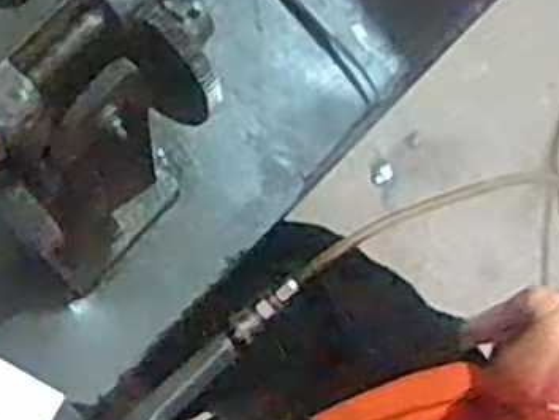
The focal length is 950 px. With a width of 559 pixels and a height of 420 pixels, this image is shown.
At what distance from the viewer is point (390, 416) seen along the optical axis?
584mm

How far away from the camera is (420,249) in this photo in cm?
120.8

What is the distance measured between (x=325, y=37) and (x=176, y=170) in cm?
13.0

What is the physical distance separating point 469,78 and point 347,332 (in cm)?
75.9

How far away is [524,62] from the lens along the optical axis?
1336 millimetres

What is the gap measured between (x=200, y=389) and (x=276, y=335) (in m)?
0.06

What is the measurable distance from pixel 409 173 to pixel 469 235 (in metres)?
0.11

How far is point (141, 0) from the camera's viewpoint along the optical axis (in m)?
0.38

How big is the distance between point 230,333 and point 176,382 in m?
0.05

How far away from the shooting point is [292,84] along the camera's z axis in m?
0.57

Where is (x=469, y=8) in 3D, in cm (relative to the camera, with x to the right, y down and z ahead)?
(11.5, -12.5, 62.6)

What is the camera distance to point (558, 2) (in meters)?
1.35

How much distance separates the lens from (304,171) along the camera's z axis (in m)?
0.56

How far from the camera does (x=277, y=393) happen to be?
597mm

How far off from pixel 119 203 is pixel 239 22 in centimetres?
14.0

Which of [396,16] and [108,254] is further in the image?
[396,16]

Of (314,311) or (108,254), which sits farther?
(314,311)

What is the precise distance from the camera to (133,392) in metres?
0.65

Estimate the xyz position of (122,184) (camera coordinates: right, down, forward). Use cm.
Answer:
(-8.7, -1.4, 52.0)

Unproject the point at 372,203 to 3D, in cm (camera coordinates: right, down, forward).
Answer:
(11.5, -0.7, 125.0)
